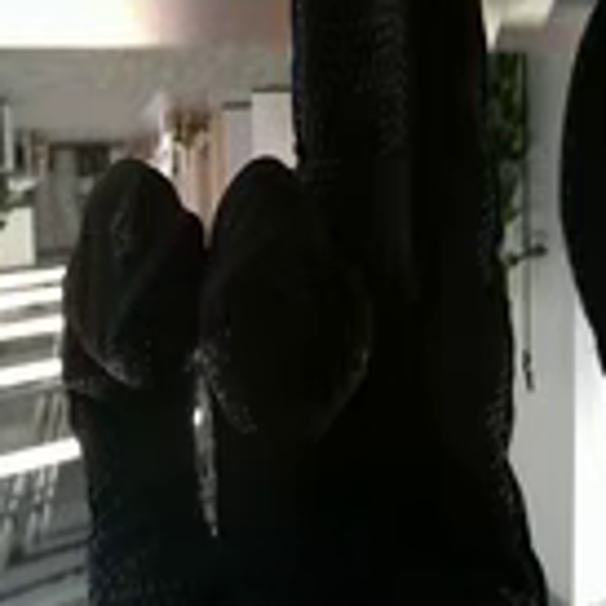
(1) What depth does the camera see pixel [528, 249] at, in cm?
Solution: 304.3
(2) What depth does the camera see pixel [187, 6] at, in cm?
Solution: 29.6
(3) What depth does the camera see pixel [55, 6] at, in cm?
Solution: 27.7
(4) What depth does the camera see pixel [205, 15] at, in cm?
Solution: 31.3
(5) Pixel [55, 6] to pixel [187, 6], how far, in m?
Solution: 0.074
